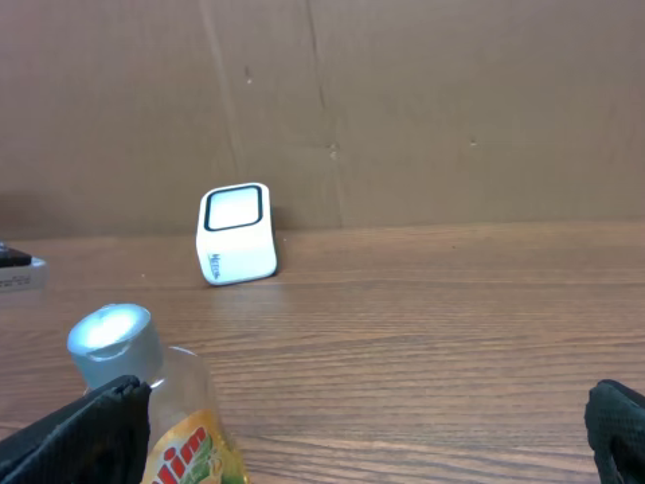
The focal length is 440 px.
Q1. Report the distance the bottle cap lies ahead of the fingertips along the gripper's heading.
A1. 7 centimeters

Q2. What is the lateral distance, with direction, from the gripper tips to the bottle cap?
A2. left: 11 centimeters

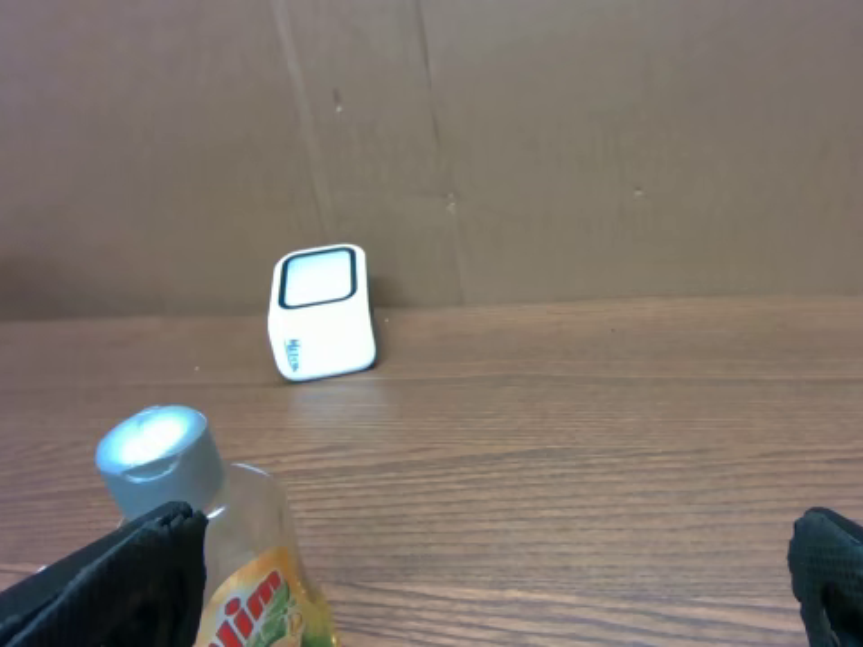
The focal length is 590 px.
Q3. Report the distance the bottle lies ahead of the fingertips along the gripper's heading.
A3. 7 centimeters

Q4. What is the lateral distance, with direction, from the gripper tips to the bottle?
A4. left: 10 centimeters

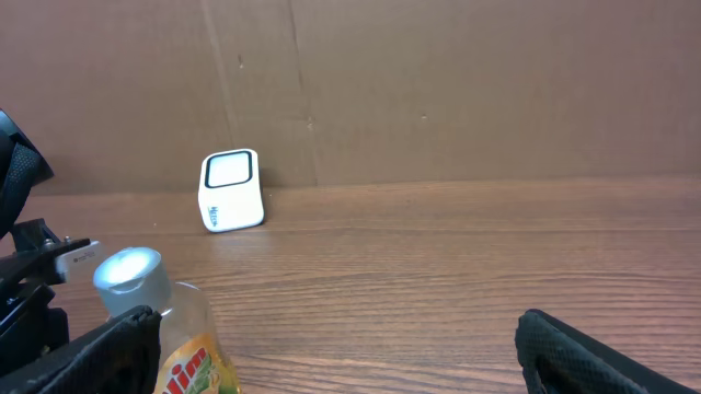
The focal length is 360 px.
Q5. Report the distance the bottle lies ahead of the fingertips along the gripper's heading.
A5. 7 centimeters

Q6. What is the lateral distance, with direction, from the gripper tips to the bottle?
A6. left: 10 centimeters

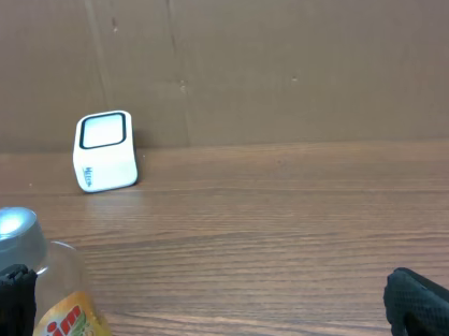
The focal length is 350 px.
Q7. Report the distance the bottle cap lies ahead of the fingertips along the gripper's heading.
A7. 7 centimeters

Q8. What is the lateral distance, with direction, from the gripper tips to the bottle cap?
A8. left: 11 centimeters

